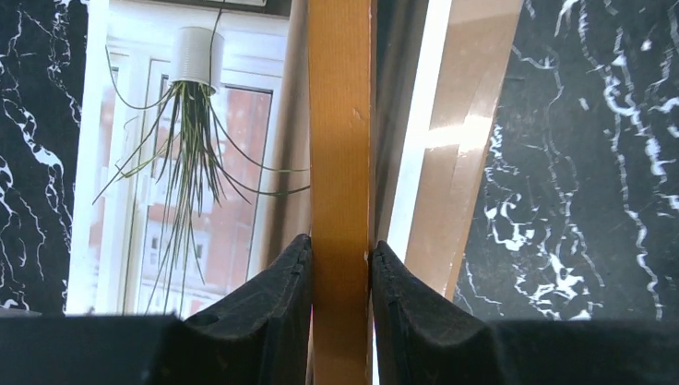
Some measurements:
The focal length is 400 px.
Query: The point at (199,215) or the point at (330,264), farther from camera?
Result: point at (199,215)
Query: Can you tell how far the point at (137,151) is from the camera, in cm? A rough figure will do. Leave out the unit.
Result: 35
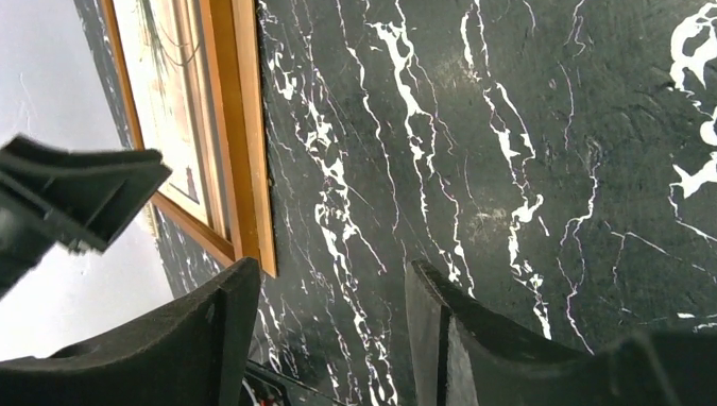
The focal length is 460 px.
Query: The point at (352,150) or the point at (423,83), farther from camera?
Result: point at (352,150)
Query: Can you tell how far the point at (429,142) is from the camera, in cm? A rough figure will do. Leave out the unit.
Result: 29
